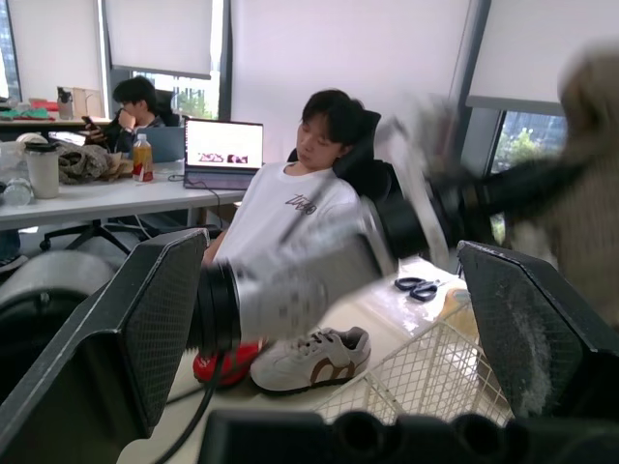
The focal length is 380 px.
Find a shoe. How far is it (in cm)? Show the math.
Location: (332, 357)
Opposite edges: (250, 373), (370, 349)
Span in the image = sqrt((370 - 250)^2 + (373 - 349)^2) = 122 px
Physical span ≈ 16.1 cm
Depth = focal length * physical span / span in the image = 380 * 16.1 / 122 = 50.1 cm
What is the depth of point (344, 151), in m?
1.021
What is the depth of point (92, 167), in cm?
127.4
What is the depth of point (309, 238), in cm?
27.4
